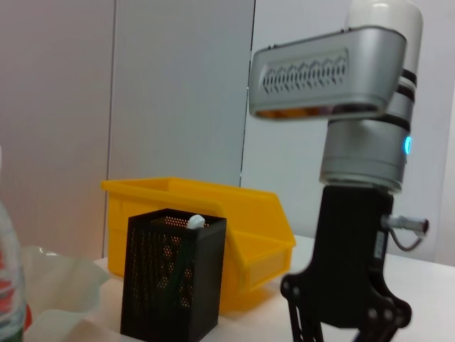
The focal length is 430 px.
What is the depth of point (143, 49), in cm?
65.9
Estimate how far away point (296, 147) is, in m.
0.920
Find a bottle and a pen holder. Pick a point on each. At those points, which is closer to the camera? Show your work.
Bottle: pixel (11, 273), depth ≈ 22.8 cm
Pen holder: pixel (174, 261), depth ≈ 38.6 cm
Compare the depths: 22.8 < 38.6
Closer: bottle
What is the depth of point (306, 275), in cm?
30.6
